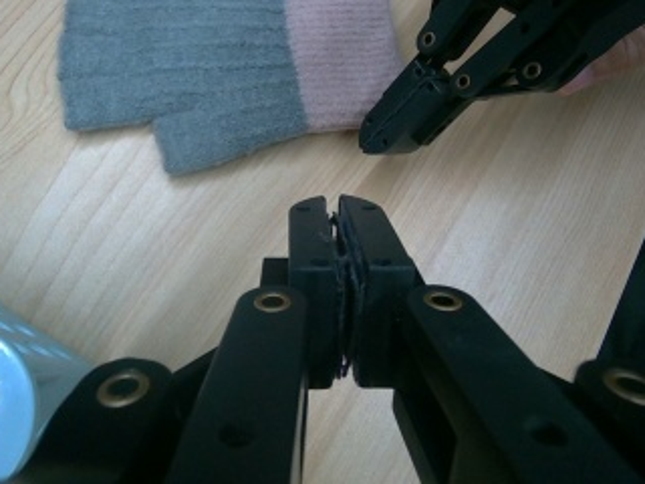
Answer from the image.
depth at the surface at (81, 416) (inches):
2.1
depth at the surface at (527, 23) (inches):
5.4
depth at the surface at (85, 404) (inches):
2.2
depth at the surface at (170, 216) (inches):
7.2
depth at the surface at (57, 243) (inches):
6.7
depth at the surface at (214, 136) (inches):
7.3
